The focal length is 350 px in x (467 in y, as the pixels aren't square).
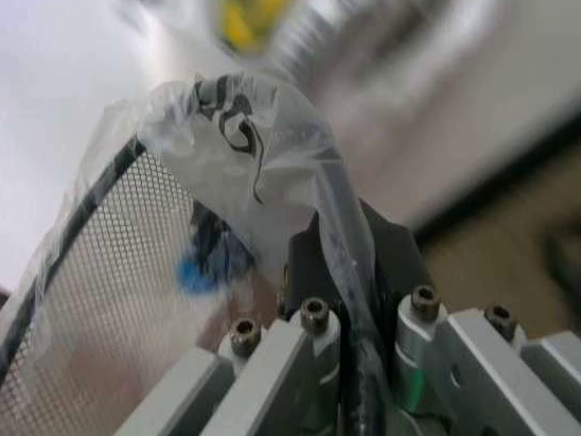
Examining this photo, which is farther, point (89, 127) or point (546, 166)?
point (89, 127)

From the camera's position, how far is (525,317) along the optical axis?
37.3 cm

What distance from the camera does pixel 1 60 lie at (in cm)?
43.2

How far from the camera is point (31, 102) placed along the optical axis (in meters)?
0.46

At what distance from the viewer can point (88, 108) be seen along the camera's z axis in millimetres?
457

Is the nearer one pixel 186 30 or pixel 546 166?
pixel 186 30

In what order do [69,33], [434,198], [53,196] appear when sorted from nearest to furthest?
[69,33]
[434,198]
[53,196]

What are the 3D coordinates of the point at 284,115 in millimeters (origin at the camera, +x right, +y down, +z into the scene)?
(-2, -29, 128)

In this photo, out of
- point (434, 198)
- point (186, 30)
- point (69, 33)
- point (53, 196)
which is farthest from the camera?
point (53, 196)

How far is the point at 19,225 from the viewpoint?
2.022ft

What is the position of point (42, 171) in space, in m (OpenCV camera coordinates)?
(-0.374, -0.053, 0.534)

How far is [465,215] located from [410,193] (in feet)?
0.27

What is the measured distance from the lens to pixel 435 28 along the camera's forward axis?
1.069 ft

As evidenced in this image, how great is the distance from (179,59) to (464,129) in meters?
0.33

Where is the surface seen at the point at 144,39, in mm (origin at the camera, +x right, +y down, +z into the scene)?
(-141, -129, 339)

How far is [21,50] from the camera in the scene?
41.9cm

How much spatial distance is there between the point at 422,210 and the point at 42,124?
1.750 ft

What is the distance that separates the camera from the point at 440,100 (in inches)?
15.14

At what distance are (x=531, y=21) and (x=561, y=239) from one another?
0.18m

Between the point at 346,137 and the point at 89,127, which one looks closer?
the point at 346,137

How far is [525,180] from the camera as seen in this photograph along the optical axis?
42.4cm

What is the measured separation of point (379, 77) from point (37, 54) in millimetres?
400

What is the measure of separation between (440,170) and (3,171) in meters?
0.64
